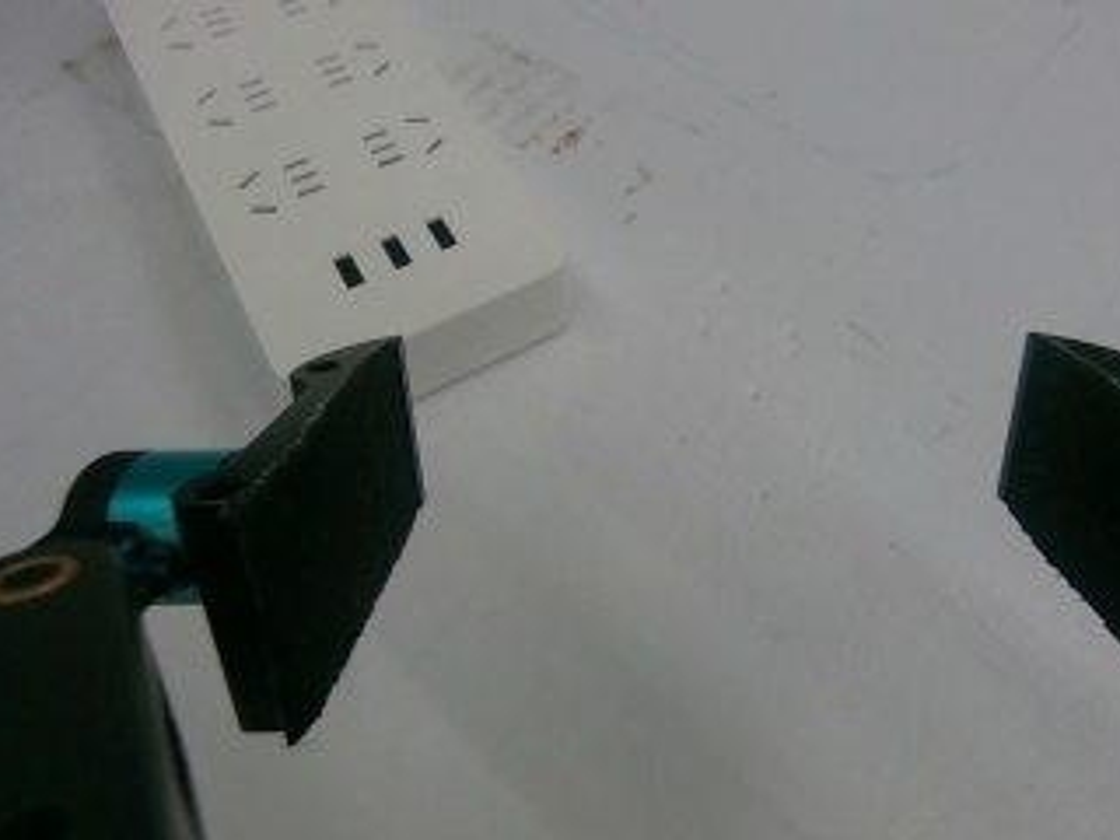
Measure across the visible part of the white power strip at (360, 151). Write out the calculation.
True span ≈ 8.3 cm
Edge pixels: (209, 224), (459, 105)
Apparent span = sqrt((459 - 209)^2 + (224 - 105)^2) = 277 px
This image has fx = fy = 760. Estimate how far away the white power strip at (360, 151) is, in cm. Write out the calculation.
Distance = focal length * true span / apparent span = 760 * 8.3 / 277 = 22.8 cm
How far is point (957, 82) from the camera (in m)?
0.312
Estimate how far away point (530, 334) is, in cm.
23.1
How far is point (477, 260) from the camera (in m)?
0.215
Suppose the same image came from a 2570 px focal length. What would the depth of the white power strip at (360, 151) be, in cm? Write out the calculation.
Distance = focal length * true span / apparent span = 2570 * 8.3 / 277 = 77.0 cm
